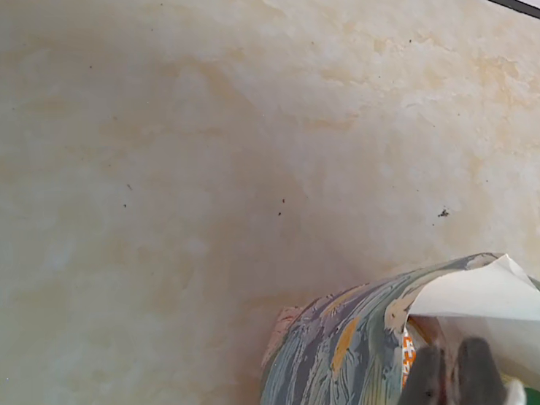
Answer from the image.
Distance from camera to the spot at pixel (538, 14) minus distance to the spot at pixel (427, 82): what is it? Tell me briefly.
0.141 m, approximately.
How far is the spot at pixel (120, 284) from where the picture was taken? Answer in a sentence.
It's about 0.390 m away.
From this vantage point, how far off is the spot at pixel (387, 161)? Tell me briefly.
Maybe 0.476 m.
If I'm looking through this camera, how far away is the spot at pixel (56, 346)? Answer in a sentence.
It's 0.373 m away.
